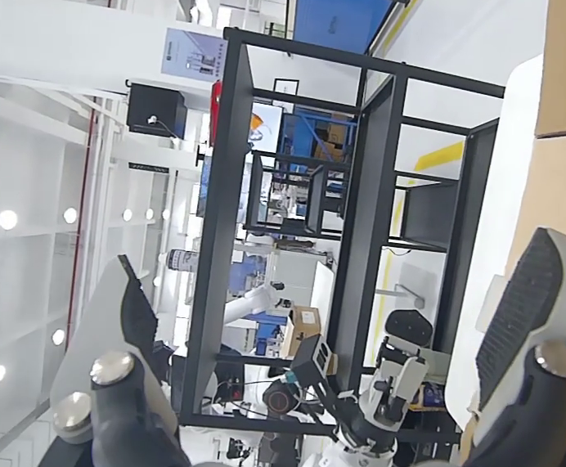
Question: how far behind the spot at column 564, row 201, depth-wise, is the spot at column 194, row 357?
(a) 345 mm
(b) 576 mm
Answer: b

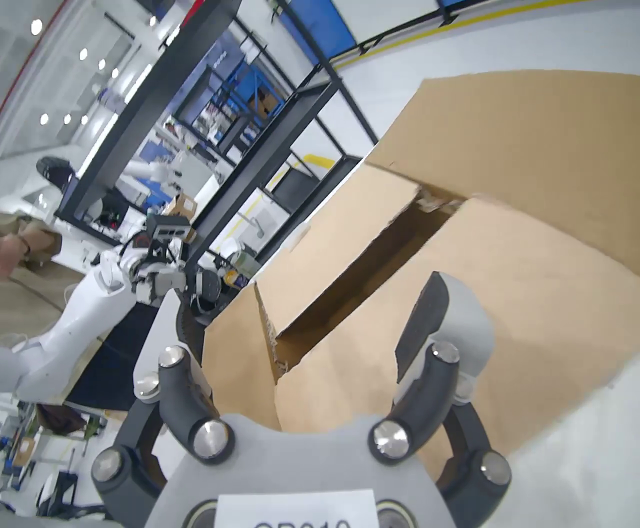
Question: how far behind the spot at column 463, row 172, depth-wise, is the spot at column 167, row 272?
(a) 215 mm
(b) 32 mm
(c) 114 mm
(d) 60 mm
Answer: a

